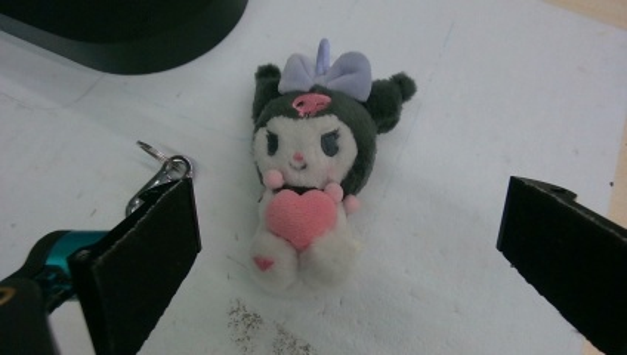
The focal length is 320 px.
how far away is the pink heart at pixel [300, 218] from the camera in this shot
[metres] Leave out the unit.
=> 0.13
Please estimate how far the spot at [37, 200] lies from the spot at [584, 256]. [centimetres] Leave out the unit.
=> 25
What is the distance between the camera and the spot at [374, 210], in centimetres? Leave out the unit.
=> 19
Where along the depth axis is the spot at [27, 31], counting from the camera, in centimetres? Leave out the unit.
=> 21
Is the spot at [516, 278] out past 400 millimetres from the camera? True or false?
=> False
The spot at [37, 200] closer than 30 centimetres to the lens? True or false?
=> True
